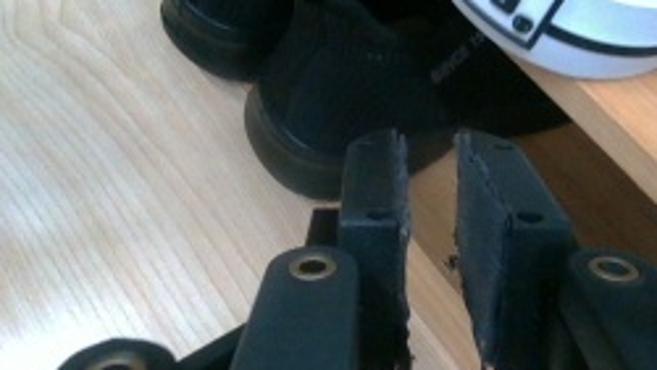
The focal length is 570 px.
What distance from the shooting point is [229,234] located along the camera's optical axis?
0.30 meters

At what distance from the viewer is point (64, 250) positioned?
0.29m

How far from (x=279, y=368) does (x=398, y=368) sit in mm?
29

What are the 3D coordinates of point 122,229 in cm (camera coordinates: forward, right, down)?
(29.6, -10.2, 2.2)

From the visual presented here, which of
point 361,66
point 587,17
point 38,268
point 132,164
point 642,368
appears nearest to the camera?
point 642,368

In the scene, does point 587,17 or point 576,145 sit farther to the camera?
point 576,145

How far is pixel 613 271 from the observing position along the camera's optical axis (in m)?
0.07

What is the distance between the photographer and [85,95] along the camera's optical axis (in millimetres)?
327

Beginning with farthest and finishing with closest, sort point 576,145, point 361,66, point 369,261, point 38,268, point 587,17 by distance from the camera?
1. point 576,145
2. point 38,268
3. point 361,66
4. point 587,17
5. point 369,261

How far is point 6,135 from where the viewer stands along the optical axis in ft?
1.03

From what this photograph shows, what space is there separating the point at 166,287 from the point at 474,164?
223 millimetres

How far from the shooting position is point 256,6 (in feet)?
0.93

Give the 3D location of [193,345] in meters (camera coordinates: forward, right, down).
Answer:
(0.275, -0.062, 0.074)

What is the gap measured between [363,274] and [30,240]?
258 millimetres

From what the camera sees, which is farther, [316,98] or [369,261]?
[316,98]

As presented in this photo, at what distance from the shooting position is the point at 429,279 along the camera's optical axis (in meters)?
0.29

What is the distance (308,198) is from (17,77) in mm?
177

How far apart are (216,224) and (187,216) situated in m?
0.01

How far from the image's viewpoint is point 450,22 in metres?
0.24

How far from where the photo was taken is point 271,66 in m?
0.27

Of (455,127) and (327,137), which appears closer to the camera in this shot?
(327,137)

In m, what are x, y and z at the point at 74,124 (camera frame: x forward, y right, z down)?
(0.319, -0.137, -0.033)

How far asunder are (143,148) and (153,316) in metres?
0.09
